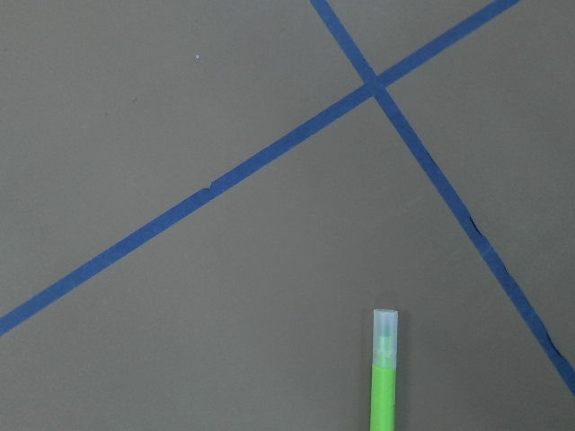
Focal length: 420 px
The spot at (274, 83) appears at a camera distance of two hundred eighty-seven millimetres.
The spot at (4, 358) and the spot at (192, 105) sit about two hundred eight millimetres from each other.
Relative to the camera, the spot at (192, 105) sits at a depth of two hundred eighty-four millimetres.
